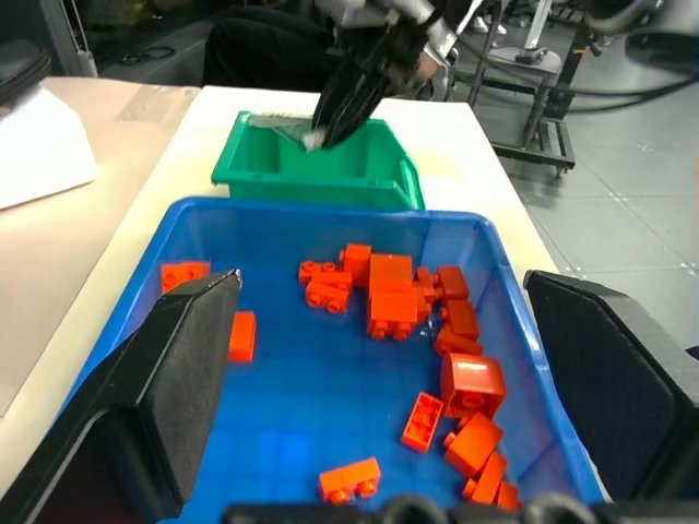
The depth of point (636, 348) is 7cm.
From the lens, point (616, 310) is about 7cm away.
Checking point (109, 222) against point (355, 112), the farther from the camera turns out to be point (109, 222).
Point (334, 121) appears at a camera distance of 32cm.
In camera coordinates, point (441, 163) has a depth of 50cm.
